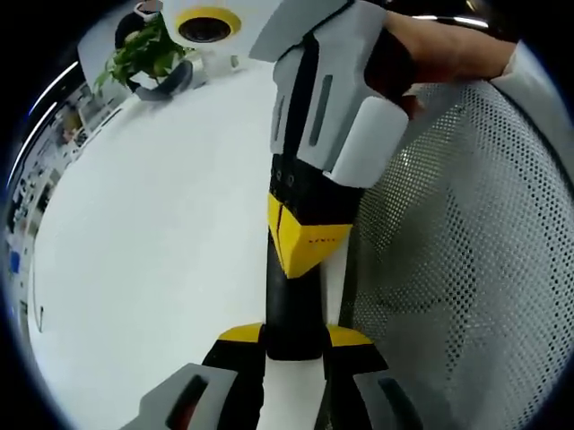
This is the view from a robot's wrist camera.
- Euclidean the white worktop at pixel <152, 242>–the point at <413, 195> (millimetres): 245
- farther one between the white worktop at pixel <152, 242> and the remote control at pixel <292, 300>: white worktop
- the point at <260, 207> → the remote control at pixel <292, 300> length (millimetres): 92
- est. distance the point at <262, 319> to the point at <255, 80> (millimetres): 459
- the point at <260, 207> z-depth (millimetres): 170
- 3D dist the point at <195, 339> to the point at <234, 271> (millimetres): 68
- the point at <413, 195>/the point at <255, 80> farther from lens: point at <255, 80>
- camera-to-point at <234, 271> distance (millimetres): 143
